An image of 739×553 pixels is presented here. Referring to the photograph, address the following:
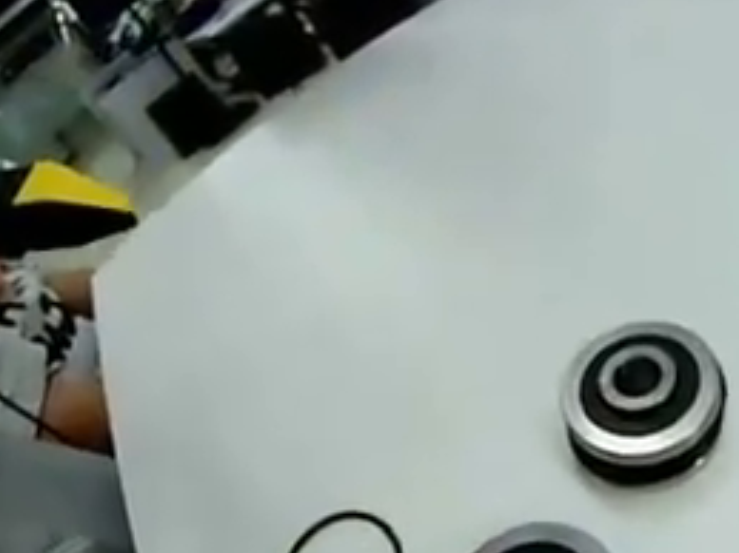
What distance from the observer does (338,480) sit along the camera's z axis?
190 mm

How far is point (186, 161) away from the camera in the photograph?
368.7cm

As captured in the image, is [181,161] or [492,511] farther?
[181,161]

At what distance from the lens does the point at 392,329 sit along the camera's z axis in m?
0.233

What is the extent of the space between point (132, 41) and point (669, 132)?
3881 mm

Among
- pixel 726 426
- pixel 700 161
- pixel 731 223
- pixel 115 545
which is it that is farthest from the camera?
pixel 115 545

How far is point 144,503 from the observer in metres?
0.239

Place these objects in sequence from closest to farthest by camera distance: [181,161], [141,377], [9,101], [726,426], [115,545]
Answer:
1. [726,426]
2. [115,545]
3. [141,377]
4. [181,161]
5. [9,101]

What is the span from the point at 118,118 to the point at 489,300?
3906 mm

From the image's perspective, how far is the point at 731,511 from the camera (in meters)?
0.117

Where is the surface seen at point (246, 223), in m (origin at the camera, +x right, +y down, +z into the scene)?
(-0.080, -0.036, 0.393)

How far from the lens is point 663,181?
0.216m

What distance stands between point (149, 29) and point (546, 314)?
3874 millimetres

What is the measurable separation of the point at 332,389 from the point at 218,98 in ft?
12.222

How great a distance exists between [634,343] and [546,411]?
3.7cm

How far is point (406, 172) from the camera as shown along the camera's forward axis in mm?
324

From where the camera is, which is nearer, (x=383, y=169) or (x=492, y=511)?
(x=492, y=511)

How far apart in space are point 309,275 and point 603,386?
0.182 metres

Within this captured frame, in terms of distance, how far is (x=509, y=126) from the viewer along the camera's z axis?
12.06 inches

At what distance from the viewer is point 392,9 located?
2.329 metres

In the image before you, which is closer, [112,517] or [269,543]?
[269,543]

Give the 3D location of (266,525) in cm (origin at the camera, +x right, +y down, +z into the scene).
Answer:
(-3.6, 8.4, 19.1)

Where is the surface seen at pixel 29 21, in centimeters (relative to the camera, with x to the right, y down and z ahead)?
(-277.5, -223.1, 411.6)
